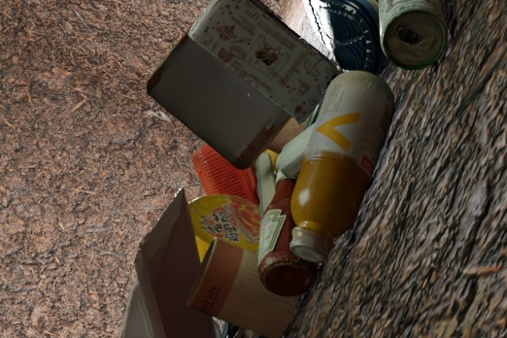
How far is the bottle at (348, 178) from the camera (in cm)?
84.4
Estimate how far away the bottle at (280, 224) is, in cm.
97.2
